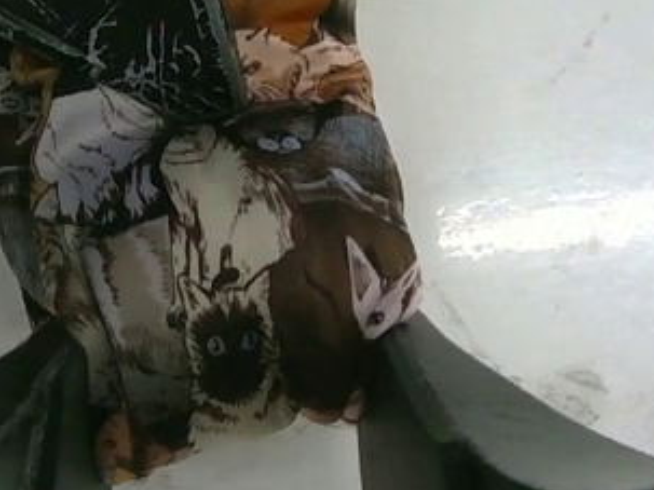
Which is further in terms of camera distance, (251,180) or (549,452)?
(251,180)

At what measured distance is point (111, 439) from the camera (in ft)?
0.399

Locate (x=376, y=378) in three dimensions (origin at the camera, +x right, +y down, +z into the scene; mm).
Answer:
(7, 20, 130)

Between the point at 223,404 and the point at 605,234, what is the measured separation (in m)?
0.079

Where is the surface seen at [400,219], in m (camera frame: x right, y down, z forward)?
(0.010, -0.004, 0.126)

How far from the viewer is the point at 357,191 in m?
0.124

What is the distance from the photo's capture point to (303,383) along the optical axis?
12.4cm

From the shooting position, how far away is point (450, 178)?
156mm

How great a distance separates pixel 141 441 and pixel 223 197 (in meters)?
0.038

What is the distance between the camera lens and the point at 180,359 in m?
0.121

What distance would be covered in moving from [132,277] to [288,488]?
71 mm

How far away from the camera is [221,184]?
0.397 feet

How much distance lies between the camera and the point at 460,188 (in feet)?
0.514

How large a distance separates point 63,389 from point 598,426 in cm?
11.1

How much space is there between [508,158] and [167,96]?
64mm

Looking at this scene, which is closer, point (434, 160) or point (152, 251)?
point (152, 251)

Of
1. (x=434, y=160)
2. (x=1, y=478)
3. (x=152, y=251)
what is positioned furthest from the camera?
(x=434, y=160)

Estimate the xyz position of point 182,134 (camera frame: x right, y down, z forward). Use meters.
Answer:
(-0.022, -0.017, 0.126)

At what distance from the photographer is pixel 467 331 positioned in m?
0.164

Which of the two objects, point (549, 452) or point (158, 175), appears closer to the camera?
point (549, 452)

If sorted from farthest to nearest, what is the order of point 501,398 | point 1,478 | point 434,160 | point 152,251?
point 434,160
point 152,251
point 501,398
point 1,478

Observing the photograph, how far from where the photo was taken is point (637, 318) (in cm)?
16.4

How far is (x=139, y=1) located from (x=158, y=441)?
63mm
